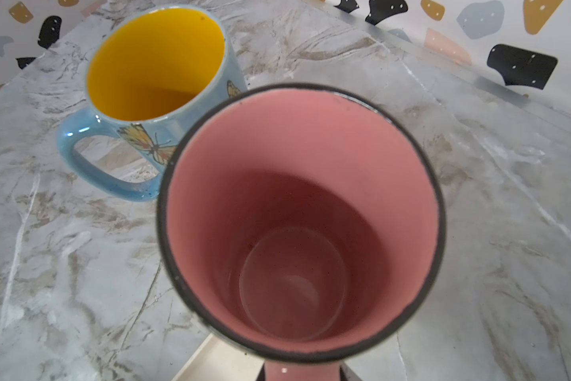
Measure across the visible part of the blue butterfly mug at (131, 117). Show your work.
Physical size: about 13.3 cm
Edges: (82, 177), (214, 17)
Size in pixels = sqrt((214 - 82)^2 + (177 - 17)^2) = 207 px
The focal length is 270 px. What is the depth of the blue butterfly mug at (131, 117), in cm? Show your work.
Distance = focal length * physical size / size in pixels = 270 * 13.3 / 207 = 17.3 cm
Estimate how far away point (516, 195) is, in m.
0.222
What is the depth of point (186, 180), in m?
0.086
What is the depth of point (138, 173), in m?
0.270
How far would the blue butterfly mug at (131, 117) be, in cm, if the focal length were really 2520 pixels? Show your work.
Distance = focal length * physical size / size in pixels = 2520 * 13.3 / 207 = 161.9 cm
